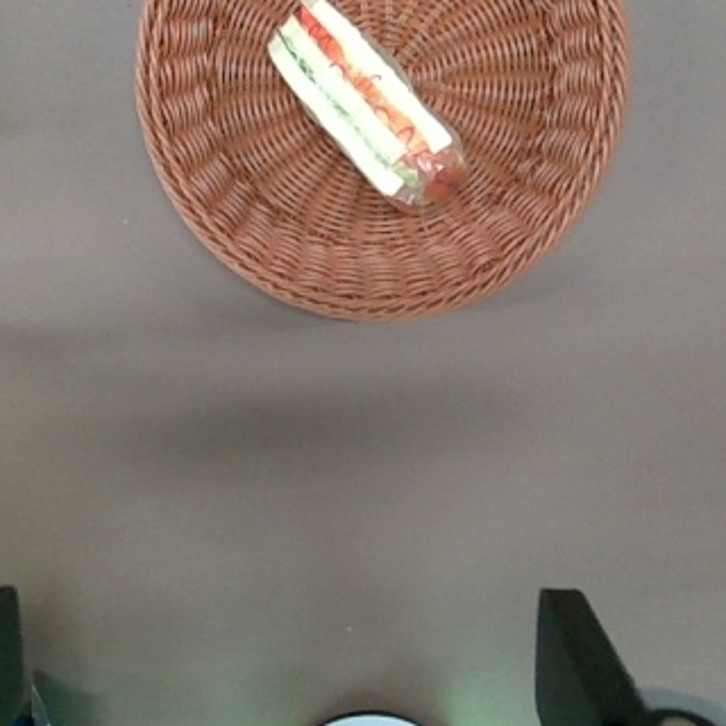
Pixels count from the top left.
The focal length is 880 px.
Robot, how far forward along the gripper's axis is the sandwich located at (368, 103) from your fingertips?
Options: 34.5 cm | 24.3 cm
34.5 cm
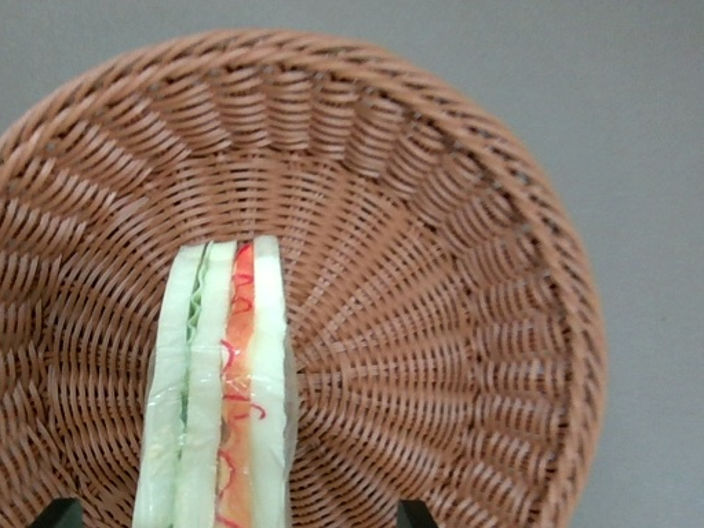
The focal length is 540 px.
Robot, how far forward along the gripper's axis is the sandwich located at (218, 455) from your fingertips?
1.5 cm.
